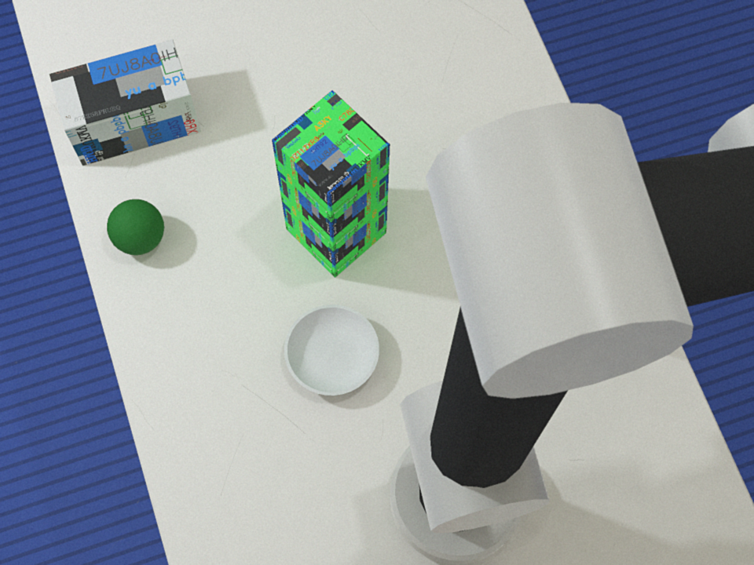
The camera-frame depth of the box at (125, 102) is 44.6in.
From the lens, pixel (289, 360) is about 43.5in away.
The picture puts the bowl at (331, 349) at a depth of 44.3in.
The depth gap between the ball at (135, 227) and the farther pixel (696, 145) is 32.0in.
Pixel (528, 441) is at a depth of 28.3in.
